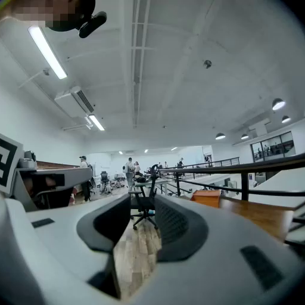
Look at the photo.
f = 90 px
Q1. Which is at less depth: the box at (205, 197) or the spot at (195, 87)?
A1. The box at (205, 197)

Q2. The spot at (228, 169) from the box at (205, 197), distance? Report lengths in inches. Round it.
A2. 13 inches

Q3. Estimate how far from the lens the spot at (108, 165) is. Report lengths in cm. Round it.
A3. 586 centimetres

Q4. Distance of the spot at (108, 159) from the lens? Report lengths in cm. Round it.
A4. 589 centimetres

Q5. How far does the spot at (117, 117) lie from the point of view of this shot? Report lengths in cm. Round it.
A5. 355 centimetres

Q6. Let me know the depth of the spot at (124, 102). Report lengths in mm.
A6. 2719 millimetres

